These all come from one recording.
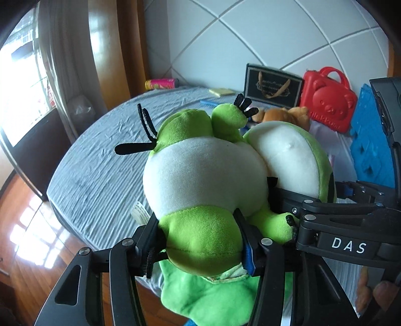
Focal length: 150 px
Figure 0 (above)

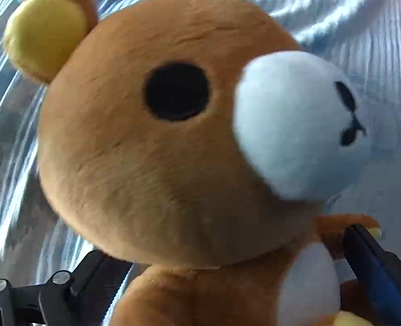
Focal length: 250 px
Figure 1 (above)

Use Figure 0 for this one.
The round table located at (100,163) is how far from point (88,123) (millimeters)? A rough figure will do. roughly 1119 mm
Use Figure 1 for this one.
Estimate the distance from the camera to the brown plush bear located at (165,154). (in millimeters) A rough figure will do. 53 mm from the camera.
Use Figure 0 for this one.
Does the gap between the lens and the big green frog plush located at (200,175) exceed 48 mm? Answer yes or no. yes
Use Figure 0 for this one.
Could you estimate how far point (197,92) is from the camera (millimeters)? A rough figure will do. Somewhere near 732 mm.
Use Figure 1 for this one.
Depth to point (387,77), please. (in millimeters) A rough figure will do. Close to 163 mm.
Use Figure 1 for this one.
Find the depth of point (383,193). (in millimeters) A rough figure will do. Looks like 142 mm.
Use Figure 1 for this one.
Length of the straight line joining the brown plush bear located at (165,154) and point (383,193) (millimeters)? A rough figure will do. I'd say 162 mm.
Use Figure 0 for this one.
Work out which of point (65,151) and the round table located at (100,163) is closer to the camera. Looks like the round table located at (100,163).
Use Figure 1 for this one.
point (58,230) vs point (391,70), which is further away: I'd go with point (391,70).
